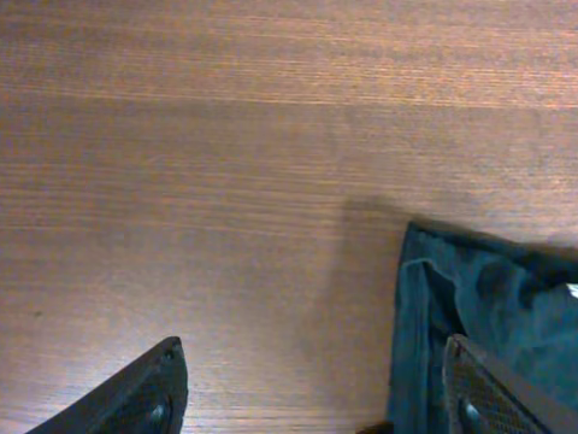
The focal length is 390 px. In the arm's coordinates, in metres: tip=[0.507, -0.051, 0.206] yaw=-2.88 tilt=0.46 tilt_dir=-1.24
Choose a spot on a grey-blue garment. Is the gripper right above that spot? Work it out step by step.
Grey-blue garment: at (548, 309)
Spot straight below the gripper: (325, 261)
Offset right in the image ~ 0.155 m
Offset up in the image ~ -0.027 m
Image right, in the arm's axes = (cos(yaw), sin(yaw)) = (cos(-2.88), sin(-2.88)) = (-0.966, -0.259)
Image up, in the arm's axes = (-sin(yaw), cos(yaw)) = (0.259, -0.966)
Move = offset right * image right + offset up * image up = 0.155 * (-0.966, -0.259) + (-0.027) * (0.259, -0.966) = (-0.157, -0.014) m
New position = tip + move = (0.507, -0.051) + (-0.157, -0.014) = (0.350, -0.065) m
Length of the move = sqrt((-0.157)**2 + (-0.014)**2) = 0.158 m
Lined up (within 0.02 m)? 0.158 >= 0.02, so no
